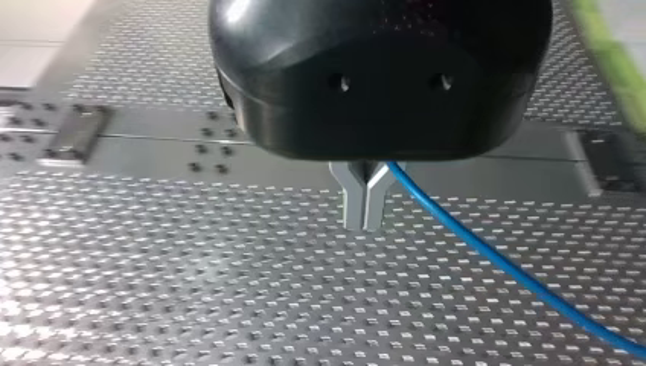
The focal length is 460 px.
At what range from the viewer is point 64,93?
0.61 meters

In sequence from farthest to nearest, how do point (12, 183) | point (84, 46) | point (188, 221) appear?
point (84, 46)
point (12, 183)
point (188, 221)

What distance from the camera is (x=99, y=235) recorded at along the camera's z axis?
47.0cm

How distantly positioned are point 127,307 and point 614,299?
444mm

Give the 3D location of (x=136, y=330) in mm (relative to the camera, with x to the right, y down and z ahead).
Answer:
(-167, 116, 405)

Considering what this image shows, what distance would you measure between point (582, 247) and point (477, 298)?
0.13 meters

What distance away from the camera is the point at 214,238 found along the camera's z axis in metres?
0.47

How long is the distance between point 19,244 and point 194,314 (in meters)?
0.20

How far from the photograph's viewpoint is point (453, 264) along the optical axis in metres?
0.45

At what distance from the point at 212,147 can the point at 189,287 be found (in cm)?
18.7

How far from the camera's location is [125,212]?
489 mm

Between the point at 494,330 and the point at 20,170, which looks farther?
the point at 20,170

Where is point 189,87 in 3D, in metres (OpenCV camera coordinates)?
(-0.187, -0.148, 0.626)

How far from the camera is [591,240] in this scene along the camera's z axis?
46.8 centimetres

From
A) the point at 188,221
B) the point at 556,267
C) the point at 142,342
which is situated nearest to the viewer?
the point at 142,342

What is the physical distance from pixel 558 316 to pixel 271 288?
0.26 meters

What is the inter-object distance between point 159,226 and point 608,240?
17.98 inches

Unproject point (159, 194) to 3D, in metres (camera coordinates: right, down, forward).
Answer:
(-0.184, -0.003, 0.506)

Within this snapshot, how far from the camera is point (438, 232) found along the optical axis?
0.47 m

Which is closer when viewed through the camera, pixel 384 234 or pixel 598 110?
pixel 384 234

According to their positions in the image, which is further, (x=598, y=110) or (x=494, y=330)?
(x=598, y=110)

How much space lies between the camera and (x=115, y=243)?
0.46 meters

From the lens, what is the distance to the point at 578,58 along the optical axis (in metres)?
0.68
